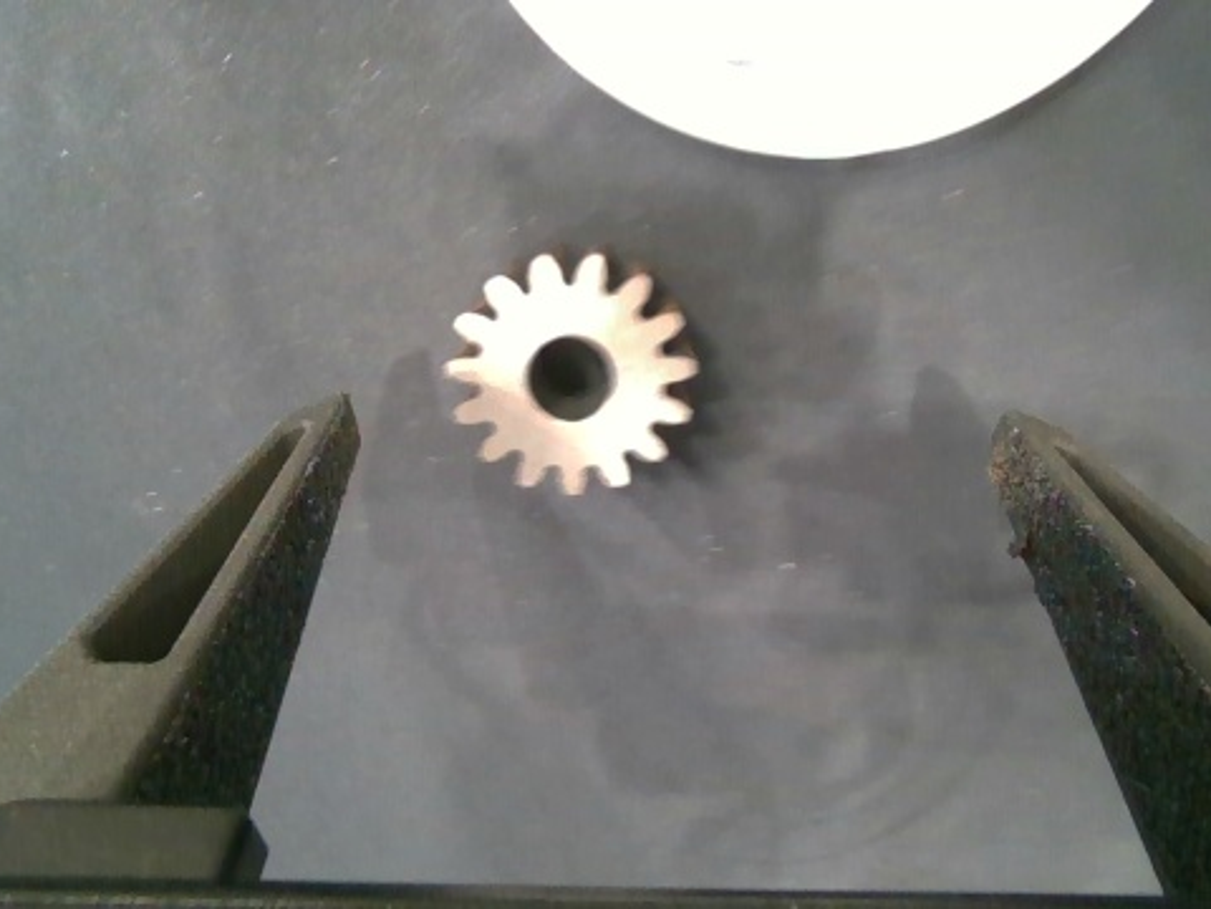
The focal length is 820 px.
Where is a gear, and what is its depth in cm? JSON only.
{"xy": [601, 364], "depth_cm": 14.7}
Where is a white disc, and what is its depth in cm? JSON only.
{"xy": [783, 77], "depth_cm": 13.8}
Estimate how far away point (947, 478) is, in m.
0.171
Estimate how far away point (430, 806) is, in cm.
20.0
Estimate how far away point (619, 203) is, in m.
0.152
